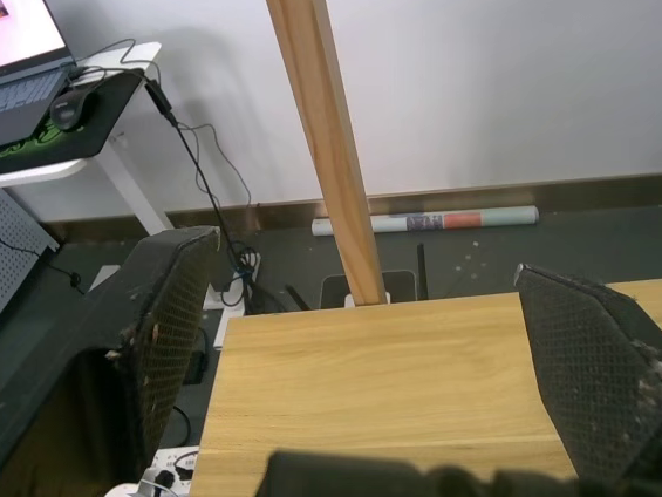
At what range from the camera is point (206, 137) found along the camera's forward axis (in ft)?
3.585

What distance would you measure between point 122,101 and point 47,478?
862 mm

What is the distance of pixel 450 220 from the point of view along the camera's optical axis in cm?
117.4

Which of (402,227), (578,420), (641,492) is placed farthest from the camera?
(402,227)

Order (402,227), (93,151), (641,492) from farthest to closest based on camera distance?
(402,227) > (93,151) > (641,492)

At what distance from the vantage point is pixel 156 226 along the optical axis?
3.314 ft

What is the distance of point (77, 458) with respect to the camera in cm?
6.3

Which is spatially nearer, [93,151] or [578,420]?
[578,420]

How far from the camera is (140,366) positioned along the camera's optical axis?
0.211 feet

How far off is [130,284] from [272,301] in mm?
1200

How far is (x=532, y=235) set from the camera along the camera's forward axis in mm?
1097

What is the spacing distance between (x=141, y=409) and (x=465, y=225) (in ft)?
3.819

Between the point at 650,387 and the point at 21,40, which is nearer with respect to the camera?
the point at 650,387

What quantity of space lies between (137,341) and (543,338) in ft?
0.242

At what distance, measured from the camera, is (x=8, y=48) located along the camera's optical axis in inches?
35.35

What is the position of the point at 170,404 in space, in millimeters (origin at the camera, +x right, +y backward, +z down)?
(-26, -75, 25)

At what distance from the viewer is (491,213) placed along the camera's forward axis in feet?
3.727

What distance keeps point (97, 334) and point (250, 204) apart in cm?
120.4

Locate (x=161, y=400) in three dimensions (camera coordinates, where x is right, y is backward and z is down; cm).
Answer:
(-2.6, -7.2, 2.3)

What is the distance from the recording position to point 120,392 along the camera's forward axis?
0.212ft

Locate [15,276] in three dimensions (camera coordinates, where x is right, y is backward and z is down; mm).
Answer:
(-982, -1434, 86)

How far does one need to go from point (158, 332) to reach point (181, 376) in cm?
1.4
